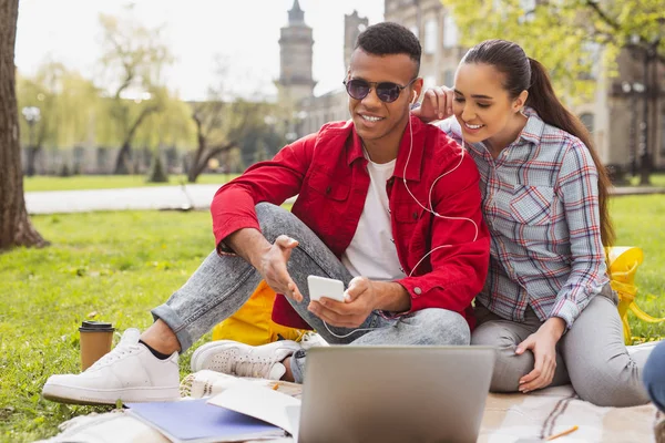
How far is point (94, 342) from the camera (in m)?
3.135
